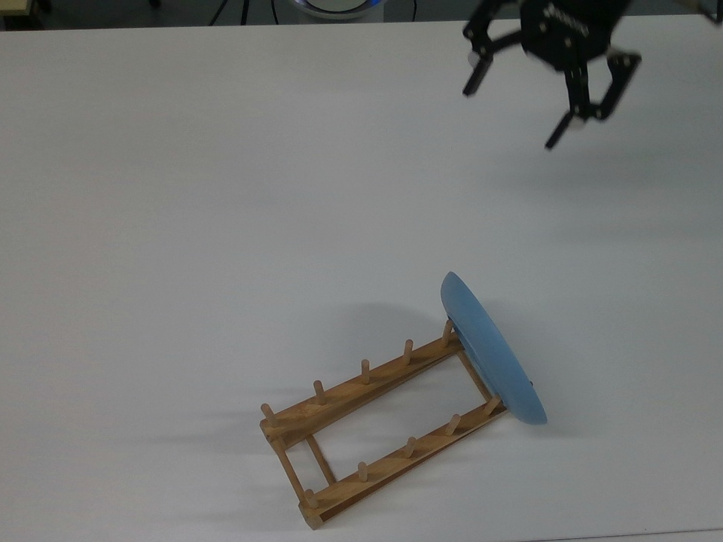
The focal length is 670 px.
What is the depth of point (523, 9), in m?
0.58
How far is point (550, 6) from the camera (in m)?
0.56
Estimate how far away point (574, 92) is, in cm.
57.9
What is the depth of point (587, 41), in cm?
56.2
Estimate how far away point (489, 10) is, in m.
0.59
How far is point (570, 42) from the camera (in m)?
0.56
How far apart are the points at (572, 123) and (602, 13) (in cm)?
9.5
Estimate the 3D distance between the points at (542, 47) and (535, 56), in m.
0.01
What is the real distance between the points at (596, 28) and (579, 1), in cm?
3.4
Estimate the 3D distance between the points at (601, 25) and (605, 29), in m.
0.005
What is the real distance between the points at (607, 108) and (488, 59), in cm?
11.8
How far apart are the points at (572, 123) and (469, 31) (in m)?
0.12
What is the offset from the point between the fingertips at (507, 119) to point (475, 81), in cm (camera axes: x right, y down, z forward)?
-3.1, -3.4, -0.5
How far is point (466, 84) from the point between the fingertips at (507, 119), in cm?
5.0
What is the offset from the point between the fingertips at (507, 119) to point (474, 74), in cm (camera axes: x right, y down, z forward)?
-3.3, -3.8, -1.1
